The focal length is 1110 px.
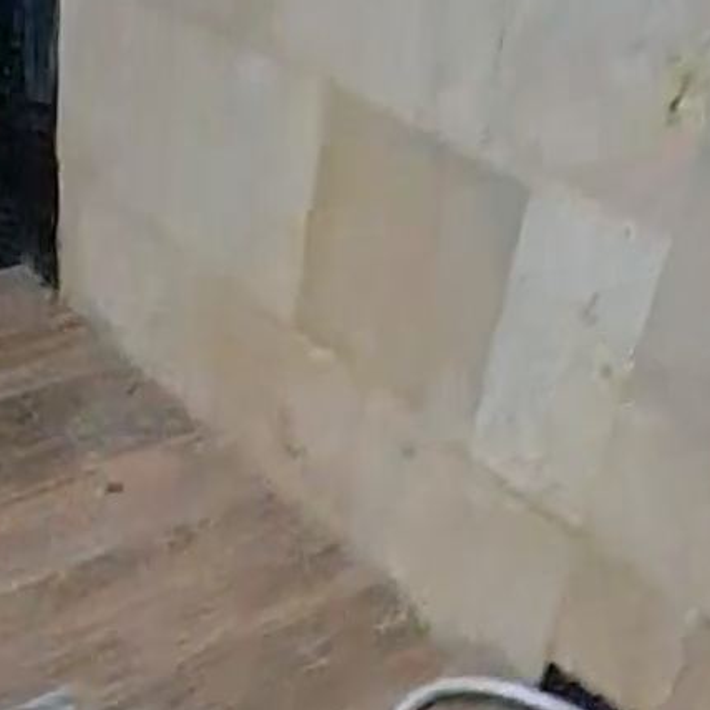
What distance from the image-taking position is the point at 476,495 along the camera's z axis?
79.8 cm

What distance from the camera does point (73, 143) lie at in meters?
1.30

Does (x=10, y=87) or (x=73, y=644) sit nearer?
(x=73, y=644)

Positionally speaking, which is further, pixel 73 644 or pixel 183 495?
pixel 183 495

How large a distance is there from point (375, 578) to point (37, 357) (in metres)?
0.44

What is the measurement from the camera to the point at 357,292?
2.879 feet

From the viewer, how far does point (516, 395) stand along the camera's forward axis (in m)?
0.74

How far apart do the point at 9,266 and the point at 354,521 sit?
572 mm

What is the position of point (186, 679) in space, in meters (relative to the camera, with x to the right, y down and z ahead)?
(-0.120, 0.231, 0.775)

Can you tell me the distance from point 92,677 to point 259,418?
0.29m

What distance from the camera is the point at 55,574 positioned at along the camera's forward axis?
33.13 inches

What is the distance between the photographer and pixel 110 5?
110.3 cm

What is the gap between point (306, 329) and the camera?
3.011 feet

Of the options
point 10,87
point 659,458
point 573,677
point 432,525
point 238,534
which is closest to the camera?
point 659,458

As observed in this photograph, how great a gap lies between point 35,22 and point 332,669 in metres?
0.76

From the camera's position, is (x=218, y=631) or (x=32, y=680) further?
(x=218, y=631)

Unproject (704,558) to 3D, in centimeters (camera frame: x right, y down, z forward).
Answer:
(20.9, 12.2, 67.2)

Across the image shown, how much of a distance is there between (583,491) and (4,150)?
0.79 m

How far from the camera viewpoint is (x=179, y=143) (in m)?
1.25

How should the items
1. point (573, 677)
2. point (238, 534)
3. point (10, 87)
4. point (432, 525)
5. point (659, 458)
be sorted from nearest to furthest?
point (659, 458), point (573, 677), point (432, 525), point (238, 534), point (10, 87)

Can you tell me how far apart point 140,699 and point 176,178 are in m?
0.72

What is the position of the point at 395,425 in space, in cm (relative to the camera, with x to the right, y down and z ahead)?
(3.1, 5.4, 85.1)

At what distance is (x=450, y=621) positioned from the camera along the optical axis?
83.4cm
